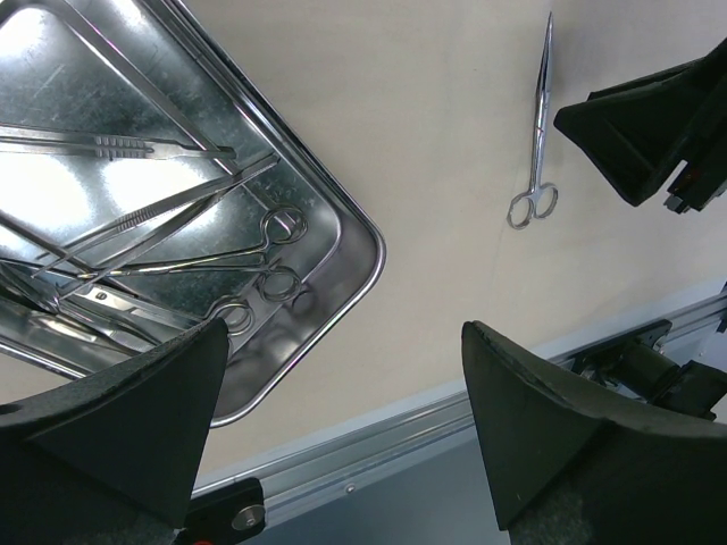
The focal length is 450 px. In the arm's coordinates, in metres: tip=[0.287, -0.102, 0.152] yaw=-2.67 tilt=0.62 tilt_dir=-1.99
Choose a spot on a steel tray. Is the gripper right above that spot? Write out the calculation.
Steel tray: pixel (361, 244)
Where the gripper would land: (240, 203)
Error right in the picture ≈ 0.067 m
Error up in the picture ≈ -0.031 m
Picture right, in the arm's axes = (cos(yaw), sin(yaw)) = (cos(-2.67), sin(-2.67)) = (-0.891, -0.454)
Picture up, in the arm's axes = (-sin(yaw), cos(yaw)) = (0.454, -0.891)
Move = error right · picture right + error up · picture up = 0.067 · (-0.891, -0.454) + (-0.031) · (0.454, -0.891) = (-0.074, -0.003) m
Target = tip + move = (0.287, -0.102) + (-0.074, -0.003) = (0.213, -0.105) m
Distance to move = √((-0.074)² + (-0.003)²) = 0.074 m
Lined up (within 0.02 m)? 0.074 ≥ 0.02, so no
